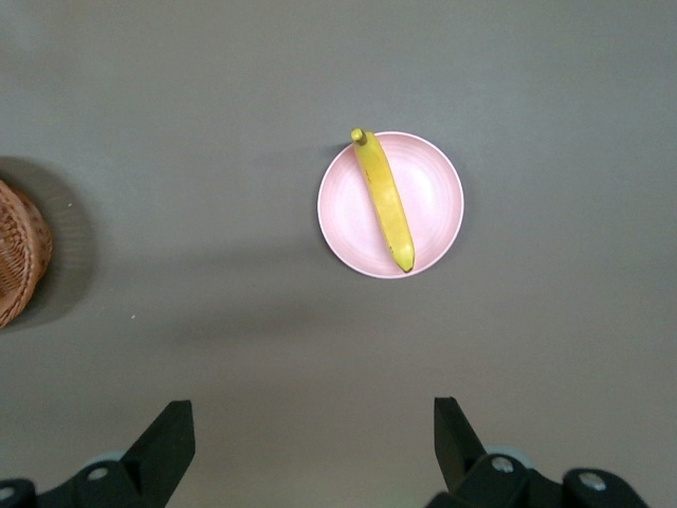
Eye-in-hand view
| real length of the banana | 8 inches |
